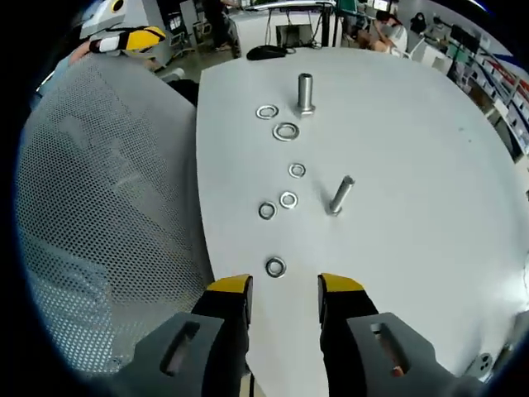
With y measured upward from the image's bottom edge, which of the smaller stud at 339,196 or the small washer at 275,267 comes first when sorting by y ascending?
The small washer.
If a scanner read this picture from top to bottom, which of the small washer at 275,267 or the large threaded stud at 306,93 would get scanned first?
The large threaded stud.
